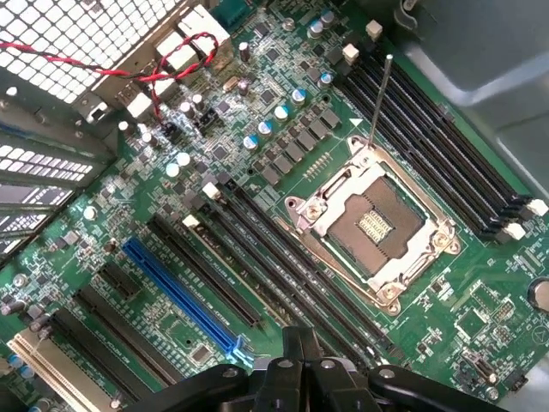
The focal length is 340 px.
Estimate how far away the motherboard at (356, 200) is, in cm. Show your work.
True size ≈ 29.0 cm
Edges: (68, 207), (532, 197)
Apparent size = √((532 - 68)² + (207 - 197)²) = 464 px
Depth = focal length · true size / apparent size = 340 · 29.0 / 464 = 21.2 cm
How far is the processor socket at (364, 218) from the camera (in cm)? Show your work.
True size ≈ 8.4 cm
Edges: (328, 181), (420, 275)
Apparent size = √((420 - 328)² + (275 - 181)²) = 132 px
Depth = focal length · true size / apparent size = 340 · 8.4 / 132 = 21.6 cm
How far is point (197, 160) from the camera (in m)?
0.212
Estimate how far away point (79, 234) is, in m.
0.208
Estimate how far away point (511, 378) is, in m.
0.221
